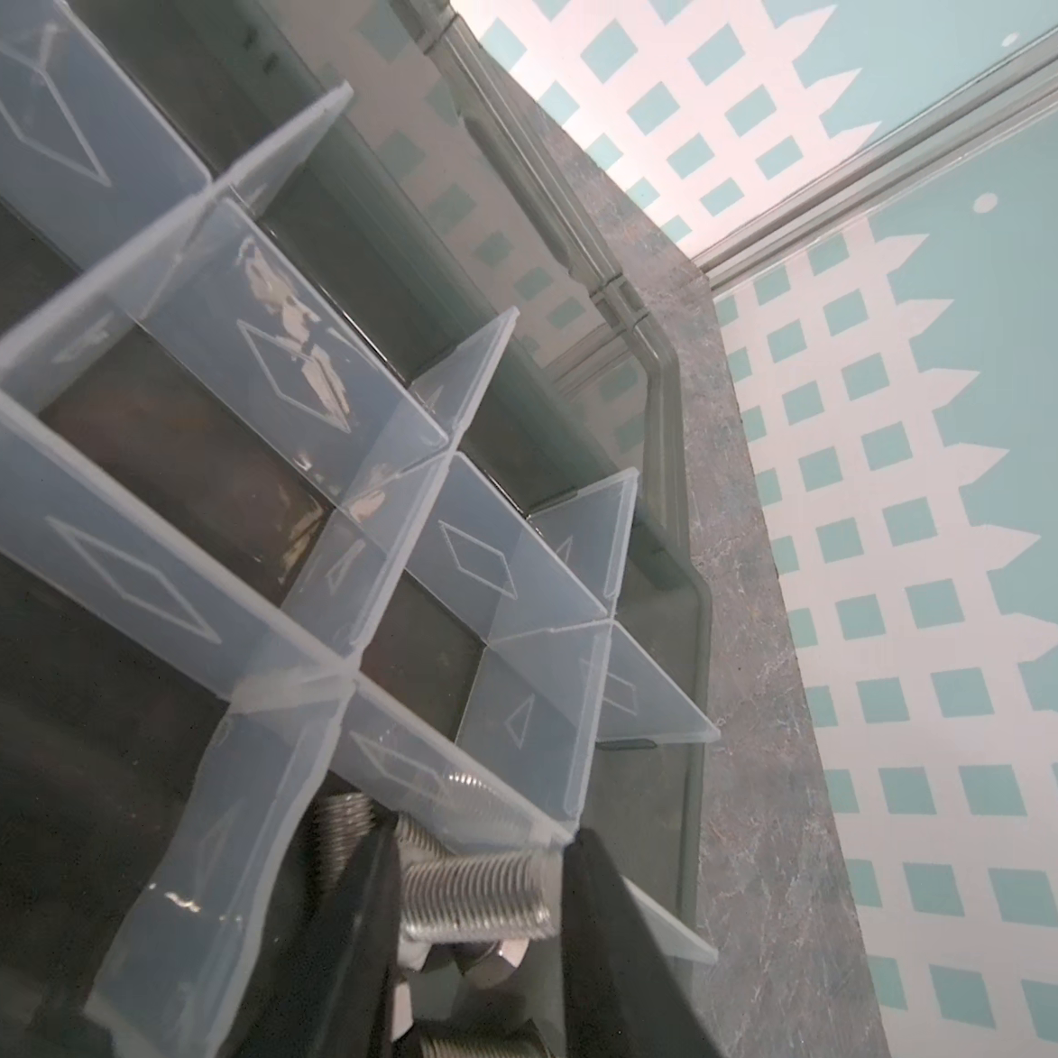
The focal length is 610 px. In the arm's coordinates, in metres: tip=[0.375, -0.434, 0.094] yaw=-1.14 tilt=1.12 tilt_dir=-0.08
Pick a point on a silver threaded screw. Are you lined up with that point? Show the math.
Silver threaded screw: at (473, 899)
Where the gripper would land if lowered vertically: (231, 857)
Gap right in the picture ≈ 0.033 m
Gap up in the picture ≈ -0.007 m
Picture right, in the arm's axes = (cos(yaw), sin(yaw)) = (cos(-1.14), sin(-1.14)) = (0.418, -0.909)
Picture up, in the arm's axes = (-sin(yaw), cos(yaw)) = (0.909, 0.418)
Move = gap right × picture right + gap up × picture up = 0.033 × (0.418, -0.909) + (-0.007) × (0.909, 0.418) = (0.007, -0.033) m
Goal = tip + move = (0.375, -0.434) + (0.007, -0.033) = (0.382, -0.467) m
Length of the move = √(0.007² + (-0.033)²) = 0.034 m
Lined up (within 0.02 m)? 0.034 ≥ 0.02, so no
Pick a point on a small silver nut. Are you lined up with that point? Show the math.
Small silver nut: at (485, 960)
Where the gripper would land if lowered vertically: (231, 857)
Gap right in the picture ≈ 0.070 m
Gap up in the picture ≈ -0.025 m
Picture right, in the arm's axes = (cos(yaw), sin(yaw)) = (cos(-1.14), sin(-1.14)) = (0.418, -0.909)
Picture up, in the arm's axes = (-sin(yaw), cos(yaw)) = (0.909, 0.418)
Move = gap right × picture right + gap up × picture up = 0.070 × (0.418, -0.909) + (-0.025) × (0.909, 0.418) = (0.007, -0.074) m
Goal = tip + move = (0.375, -0.434) + (0.007, -0.074) = (0.382, -0.508) m
Length of the move = √(0.007² + (-0.074)²) = 0.074 m
Lined up (within 0.02 m)? 0.074 ≥ 0.02, so no
